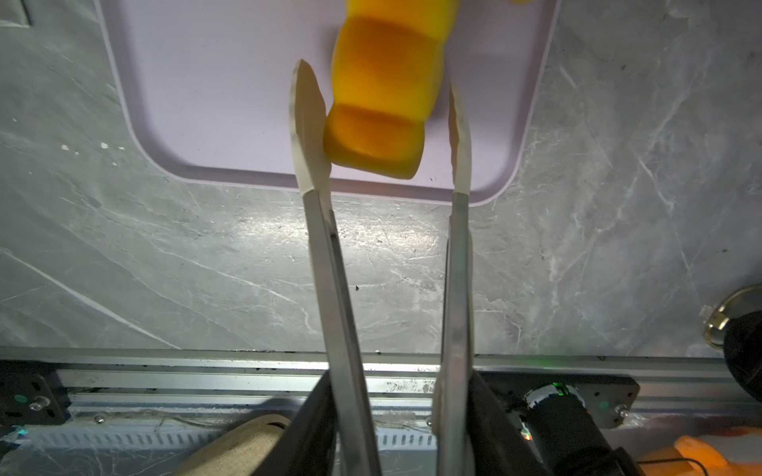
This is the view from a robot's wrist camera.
**Question:** What direction, left or right, puts the gripper in line with the lavender tray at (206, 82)?
1) left
2) right
**Answer:** 1

**Question:** Say the depth of the lavender tray.
1) 280 mm
2) 71 mm
3) 113 mm
4) 178 mm
**Answer:** 4

**Question:** What's the hand-relative offset to the segmented loaf?
1) left 5 mm, down 81 mm, forward 69 mm
2) left 5 mm, up 81 mm, forward 69 mm
**Answer:** 2

**Question:** In image space from the wrist cam, does the gripper go up or down toward the lavender tray?
1) up
2) down
**Answer:** 1

